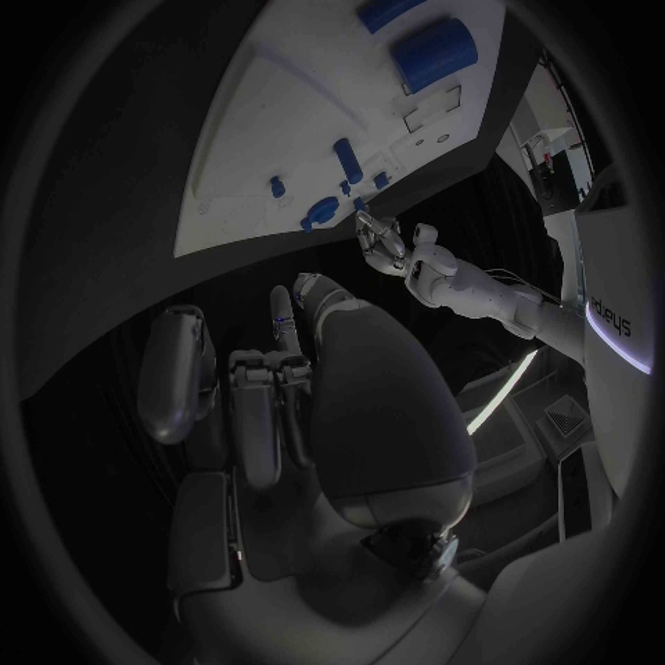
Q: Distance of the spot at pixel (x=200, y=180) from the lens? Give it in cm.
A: 11.3
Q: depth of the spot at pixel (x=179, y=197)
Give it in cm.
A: 13.4
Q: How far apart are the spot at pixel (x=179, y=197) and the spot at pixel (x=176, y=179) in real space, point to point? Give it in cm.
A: 2.3
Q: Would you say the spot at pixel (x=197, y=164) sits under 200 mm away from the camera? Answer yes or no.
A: yes
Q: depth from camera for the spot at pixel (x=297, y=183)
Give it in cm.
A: 20.1
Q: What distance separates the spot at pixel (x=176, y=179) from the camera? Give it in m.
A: 0.115
